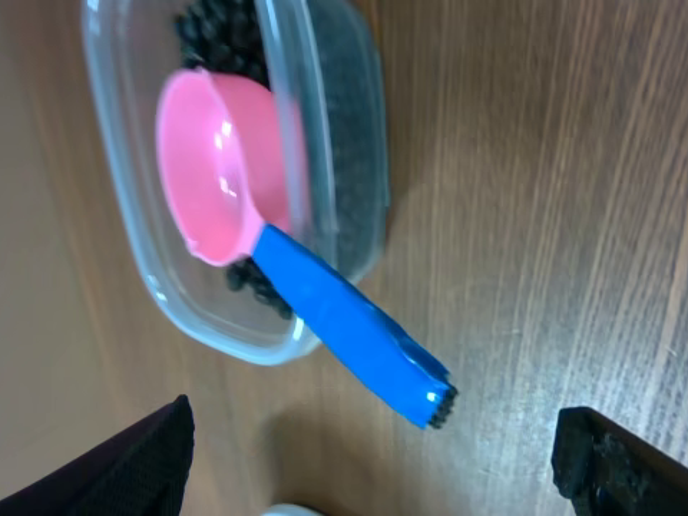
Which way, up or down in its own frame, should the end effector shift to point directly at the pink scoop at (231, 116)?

up

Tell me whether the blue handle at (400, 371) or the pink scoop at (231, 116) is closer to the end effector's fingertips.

the blue handle

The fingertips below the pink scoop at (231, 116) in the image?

yes

